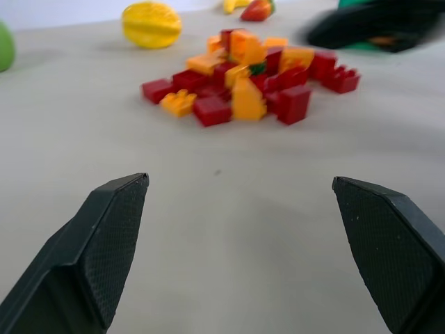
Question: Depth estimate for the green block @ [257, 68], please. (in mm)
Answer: 306 millimeters

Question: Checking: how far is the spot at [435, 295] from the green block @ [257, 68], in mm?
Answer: 286 millimeters

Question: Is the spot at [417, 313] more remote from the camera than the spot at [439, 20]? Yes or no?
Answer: No

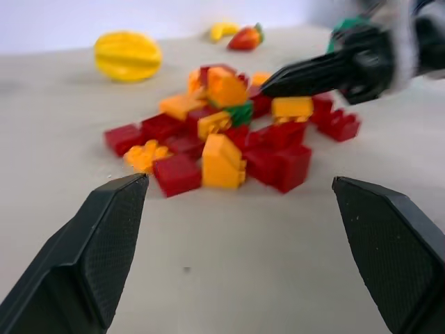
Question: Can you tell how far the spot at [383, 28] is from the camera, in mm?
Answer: 197 millimeters

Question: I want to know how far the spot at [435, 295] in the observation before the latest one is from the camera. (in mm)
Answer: 57 millimeters

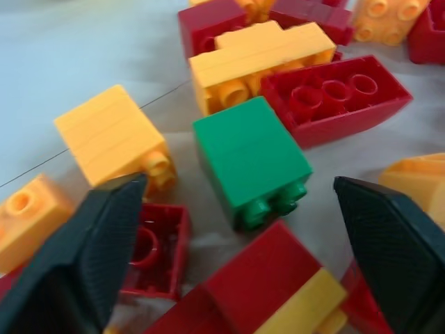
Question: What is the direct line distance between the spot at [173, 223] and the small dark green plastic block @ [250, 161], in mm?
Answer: 39 millimeters

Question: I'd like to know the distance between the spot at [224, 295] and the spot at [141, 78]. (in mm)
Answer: 129 millimeters

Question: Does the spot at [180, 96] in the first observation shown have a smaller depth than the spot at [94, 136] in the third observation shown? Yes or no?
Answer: No

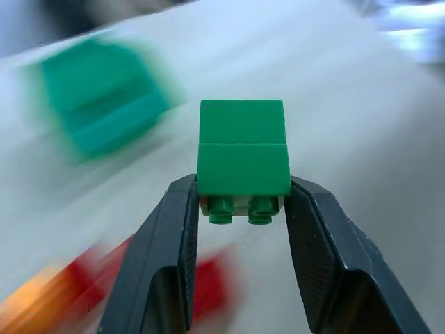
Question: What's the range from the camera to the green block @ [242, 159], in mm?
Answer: 91 millimeters

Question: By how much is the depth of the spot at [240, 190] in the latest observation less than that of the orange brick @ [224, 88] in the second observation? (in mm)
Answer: 168 millimeters

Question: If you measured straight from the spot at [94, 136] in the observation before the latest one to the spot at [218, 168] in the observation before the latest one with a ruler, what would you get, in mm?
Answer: 51 millimeters

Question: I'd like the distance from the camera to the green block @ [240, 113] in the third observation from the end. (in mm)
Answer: 265 millimeters

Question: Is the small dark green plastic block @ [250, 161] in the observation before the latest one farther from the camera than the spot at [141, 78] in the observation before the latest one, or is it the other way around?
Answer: The spot at [141, 78] in the observation before the latest one

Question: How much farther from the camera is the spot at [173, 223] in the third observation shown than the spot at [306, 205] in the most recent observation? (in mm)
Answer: 34 millimeters

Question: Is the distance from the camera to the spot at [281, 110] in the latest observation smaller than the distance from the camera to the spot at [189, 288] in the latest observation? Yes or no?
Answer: No

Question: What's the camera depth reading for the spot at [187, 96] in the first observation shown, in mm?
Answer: 278 millimeters

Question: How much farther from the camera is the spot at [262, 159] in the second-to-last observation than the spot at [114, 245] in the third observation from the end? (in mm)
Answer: 28 millimeters

